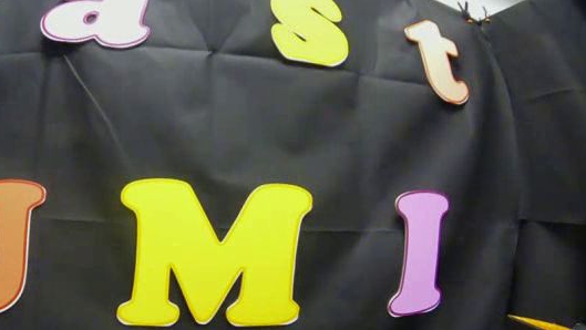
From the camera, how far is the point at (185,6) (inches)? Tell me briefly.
24.0 inches from the camera.

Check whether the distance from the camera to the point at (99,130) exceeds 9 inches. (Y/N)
Y

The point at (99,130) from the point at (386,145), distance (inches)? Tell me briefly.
They're about 21.6 inches apart.

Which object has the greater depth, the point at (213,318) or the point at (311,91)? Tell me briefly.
The point at (311,91).

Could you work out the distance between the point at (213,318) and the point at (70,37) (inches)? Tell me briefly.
Roughly 24.5 inches in a straight line.

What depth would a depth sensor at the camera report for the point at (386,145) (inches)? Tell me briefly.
Around 28.4 inches.

